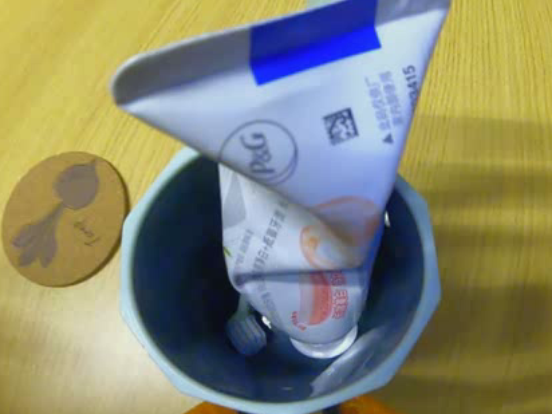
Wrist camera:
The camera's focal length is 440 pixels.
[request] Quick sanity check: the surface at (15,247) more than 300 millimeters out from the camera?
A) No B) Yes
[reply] A
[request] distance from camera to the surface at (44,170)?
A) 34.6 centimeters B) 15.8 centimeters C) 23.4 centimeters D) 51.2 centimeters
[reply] C
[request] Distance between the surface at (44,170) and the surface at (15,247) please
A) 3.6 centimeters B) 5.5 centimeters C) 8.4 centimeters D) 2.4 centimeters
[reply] B
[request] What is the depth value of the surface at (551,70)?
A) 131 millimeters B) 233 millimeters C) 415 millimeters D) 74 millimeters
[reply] B
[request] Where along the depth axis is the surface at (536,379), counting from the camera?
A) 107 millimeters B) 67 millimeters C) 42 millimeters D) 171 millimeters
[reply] D
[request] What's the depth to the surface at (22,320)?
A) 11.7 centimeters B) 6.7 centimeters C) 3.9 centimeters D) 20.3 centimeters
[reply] D
